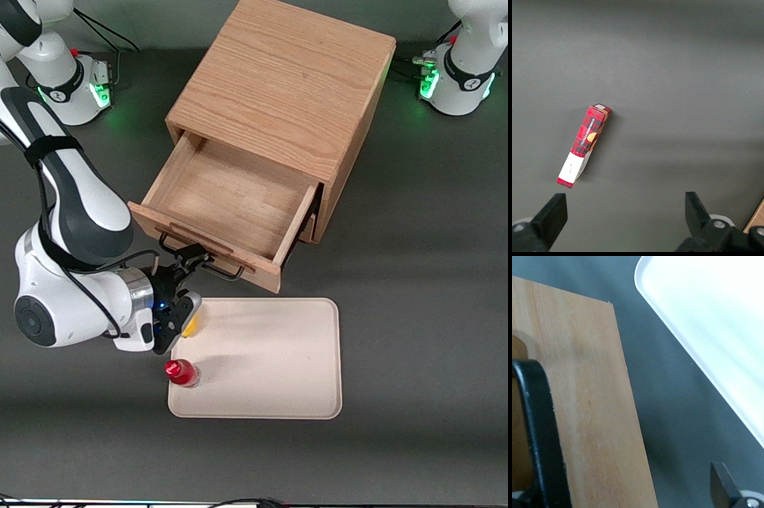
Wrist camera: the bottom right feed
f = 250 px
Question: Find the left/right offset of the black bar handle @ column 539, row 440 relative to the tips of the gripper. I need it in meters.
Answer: The horizontal offset in the image from the tool tip to the black bar handle @ column 539, row 440 is 0.040 m left.

